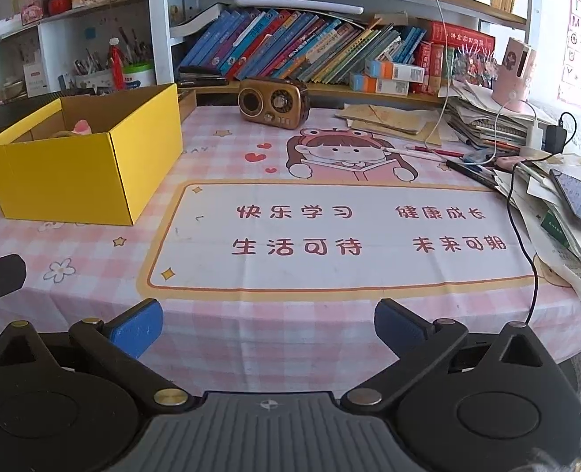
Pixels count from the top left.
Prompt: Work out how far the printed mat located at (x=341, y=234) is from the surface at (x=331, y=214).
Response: around 40 mm

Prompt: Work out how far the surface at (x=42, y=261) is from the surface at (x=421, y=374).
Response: around 385 mm

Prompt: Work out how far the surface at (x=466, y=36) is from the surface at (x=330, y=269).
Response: around 817 mm

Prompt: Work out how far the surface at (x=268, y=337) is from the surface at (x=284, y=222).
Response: around 144 mm

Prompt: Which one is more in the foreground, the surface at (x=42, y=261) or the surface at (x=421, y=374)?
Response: the surface at (x=421, y=374)

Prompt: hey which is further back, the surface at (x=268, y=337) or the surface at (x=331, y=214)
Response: the surface at (x=331, y=214)

